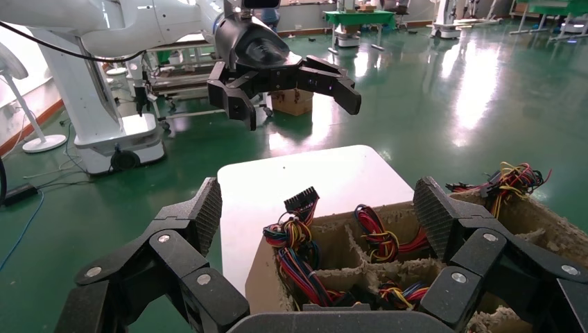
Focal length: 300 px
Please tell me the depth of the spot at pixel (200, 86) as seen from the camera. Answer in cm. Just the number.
298.8
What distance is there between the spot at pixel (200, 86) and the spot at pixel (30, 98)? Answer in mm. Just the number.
1832
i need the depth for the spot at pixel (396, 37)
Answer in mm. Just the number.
6378
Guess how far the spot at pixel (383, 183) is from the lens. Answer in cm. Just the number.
96.5
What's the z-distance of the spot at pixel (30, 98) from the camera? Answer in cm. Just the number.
312.6
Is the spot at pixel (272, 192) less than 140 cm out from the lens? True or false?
True
